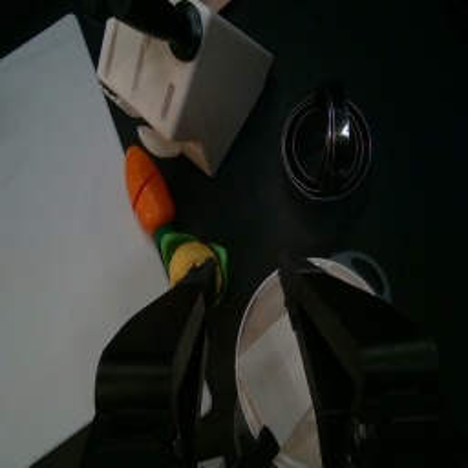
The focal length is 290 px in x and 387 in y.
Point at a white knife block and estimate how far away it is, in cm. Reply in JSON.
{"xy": [202, 105], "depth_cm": 20.6}
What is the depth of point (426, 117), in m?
0.277
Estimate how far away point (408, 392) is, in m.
0.072
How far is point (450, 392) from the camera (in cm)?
23.0
